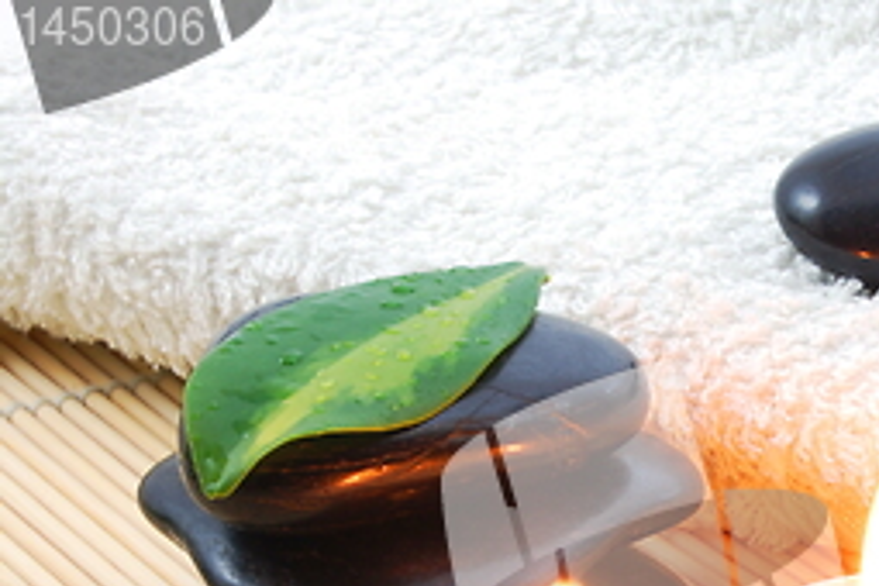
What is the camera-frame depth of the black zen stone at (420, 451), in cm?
57.5
